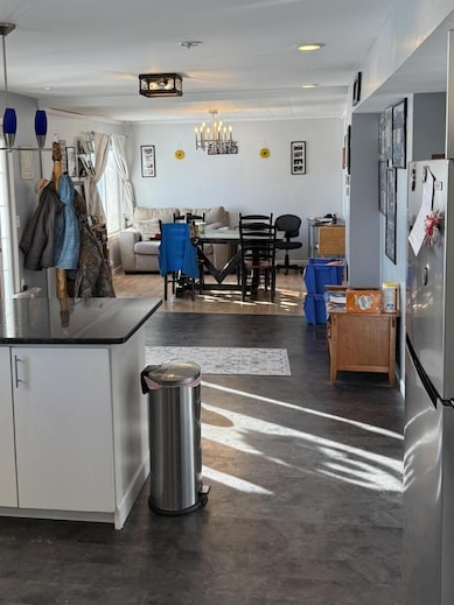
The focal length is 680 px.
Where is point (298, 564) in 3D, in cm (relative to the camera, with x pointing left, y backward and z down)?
(-29, -293, 109)

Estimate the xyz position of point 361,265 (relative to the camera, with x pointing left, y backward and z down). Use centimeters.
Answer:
(-125, -641, -35)

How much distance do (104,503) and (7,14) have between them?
239 cm

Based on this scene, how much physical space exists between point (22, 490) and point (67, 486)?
0.74ft

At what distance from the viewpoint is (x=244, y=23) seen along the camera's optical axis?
143 inches

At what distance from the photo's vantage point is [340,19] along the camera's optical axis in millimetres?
3570

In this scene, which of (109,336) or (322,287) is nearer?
(109,336)

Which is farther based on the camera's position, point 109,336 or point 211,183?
point 211,183

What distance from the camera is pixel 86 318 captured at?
343cm

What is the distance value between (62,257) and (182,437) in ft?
12.7

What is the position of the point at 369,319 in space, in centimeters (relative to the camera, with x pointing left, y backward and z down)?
(-106, -514, 13)

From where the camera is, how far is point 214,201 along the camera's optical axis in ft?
38.5

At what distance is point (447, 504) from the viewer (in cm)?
163

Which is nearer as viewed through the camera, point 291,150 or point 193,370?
point 193,370

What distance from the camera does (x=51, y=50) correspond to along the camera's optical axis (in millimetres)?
4303

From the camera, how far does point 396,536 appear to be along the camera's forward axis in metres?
3.14

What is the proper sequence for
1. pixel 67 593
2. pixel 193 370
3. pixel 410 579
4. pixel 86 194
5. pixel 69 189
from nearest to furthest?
pixel 410 579
pixel 67 593
pixel 193 370
pixel 69 189
pixel 86 194

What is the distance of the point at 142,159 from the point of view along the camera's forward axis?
11.8 metres

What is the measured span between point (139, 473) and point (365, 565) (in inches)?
49.4

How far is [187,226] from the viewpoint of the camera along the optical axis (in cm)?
860

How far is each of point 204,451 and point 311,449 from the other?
2.04 ft

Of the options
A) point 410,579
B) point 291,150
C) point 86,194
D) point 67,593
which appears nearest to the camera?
point 410,579

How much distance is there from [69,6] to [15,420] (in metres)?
1.97
